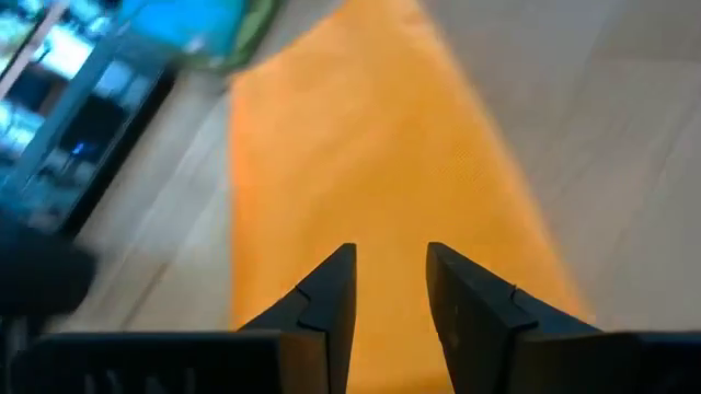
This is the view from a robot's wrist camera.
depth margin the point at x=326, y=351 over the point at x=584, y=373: 2cm
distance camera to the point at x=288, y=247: 23cm
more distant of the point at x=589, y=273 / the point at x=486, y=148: The point at x=486, y=148
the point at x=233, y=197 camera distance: 29cm
